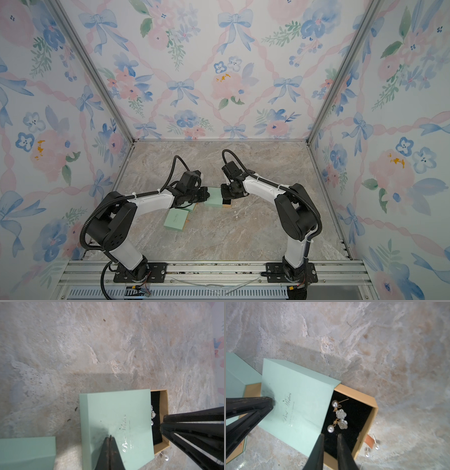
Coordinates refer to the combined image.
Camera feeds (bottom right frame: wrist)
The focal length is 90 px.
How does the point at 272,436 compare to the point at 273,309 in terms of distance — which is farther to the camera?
the point at 272,436

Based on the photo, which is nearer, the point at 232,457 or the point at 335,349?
the point at 335,349

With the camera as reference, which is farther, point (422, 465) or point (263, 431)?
point (263, 431)

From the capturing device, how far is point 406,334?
10.4 cm

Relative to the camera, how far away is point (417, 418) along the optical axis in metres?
0.114

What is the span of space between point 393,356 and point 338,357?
6.3cm

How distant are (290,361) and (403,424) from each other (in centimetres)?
16.8

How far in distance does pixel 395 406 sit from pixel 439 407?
41 mm

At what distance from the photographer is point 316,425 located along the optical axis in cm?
10.6

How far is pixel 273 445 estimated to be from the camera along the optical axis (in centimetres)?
17.8

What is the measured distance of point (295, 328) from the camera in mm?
129

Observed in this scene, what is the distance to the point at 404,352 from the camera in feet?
0.350

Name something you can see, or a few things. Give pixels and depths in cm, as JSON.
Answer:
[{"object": "earrings", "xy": [339, 415], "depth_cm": 11.0}]

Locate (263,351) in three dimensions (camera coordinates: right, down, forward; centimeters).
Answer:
(-12.2, -5.3, 14.7)

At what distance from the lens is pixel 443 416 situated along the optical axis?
0.356 ft

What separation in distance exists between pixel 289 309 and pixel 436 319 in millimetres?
168

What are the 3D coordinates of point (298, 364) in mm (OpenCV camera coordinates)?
(-60, -30, 137)

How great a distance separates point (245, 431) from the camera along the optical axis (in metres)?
0.099
